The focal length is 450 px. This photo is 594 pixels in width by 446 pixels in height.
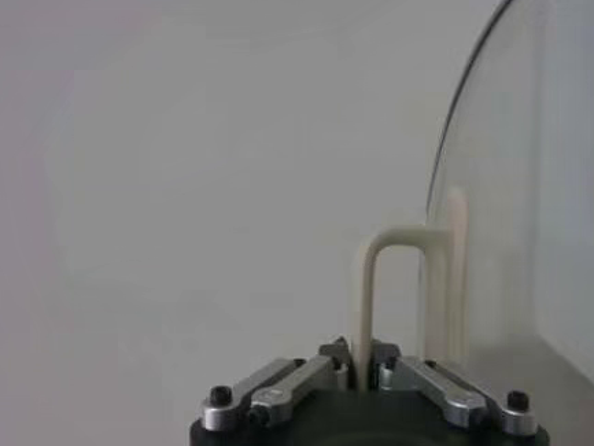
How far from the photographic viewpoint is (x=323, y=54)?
57.5cm

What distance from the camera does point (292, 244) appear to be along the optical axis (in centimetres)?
62.1

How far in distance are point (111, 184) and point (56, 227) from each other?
9.7 centimetres

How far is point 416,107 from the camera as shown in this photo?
57.1 cm

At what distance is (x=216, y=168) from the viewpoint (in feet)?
2.026

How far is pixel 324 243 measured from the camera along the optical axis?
24.12 inches

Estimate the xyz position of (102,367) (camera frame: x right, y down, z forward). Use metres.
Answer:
(-0.273, 0.203, 0.655)

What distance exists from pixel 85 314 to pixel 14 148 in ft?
0.787

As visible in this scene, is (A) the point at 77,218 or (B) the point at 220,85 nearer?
(B) the point at 220,85

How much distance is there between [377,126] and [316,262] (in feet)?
0.651

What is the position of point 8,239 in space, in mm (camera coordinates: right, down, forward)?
(-392, 23, 652)

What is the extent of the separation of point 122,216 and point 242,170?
17.6 cm

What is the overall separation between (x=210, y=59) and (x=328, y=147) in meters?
0.187

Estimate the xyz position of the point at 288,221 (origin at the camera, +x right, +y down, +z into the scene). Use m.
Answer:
(-0.010, -0.002, 0.617)

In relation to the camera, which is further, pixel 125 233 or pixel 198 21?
pixel 125 233

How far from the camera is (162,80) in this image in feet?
1.989

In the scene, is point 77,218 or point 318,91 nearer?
point 318,91

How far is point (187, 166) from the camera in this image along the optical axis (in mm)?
622

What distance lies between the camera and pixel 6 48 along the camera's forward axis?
1.988ft

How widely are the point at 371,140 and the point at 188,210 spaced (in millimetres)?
263

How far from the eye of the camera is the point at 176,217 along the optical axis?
633mm
